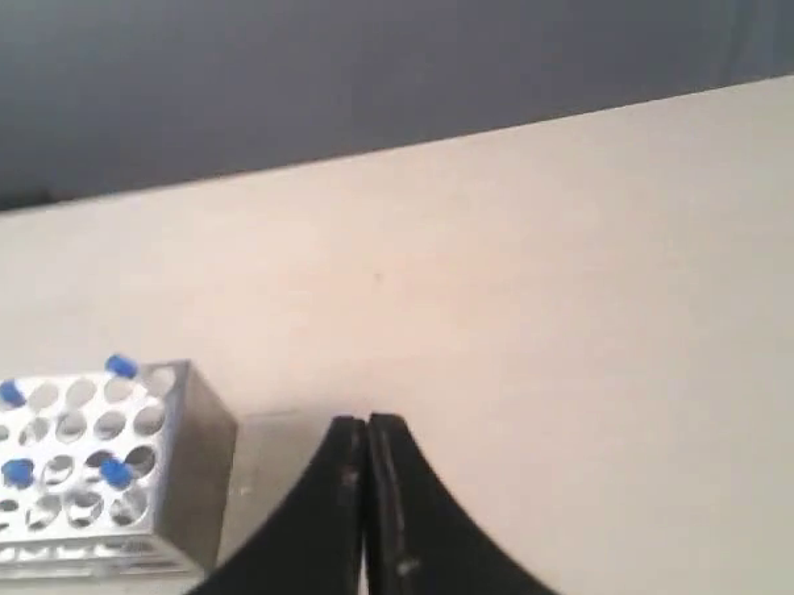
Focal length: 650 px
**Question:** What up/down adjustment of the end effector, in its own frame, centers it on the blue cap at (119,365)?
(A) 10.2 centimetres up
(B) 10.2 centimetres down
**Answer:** B

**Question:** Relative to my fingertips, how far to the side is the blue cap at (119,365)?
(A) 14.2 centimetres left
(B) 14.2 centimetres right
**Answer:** A

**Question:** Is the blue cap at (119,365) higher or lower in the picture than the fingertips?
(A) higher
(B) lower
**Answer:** A

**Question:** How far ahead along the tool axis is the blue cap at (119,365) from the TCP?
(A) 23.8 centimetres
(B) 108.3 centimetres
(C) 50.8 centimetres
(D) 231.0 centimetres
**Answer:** A

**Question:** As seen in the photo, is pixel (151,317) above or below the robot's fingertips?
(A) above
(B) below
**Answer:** A

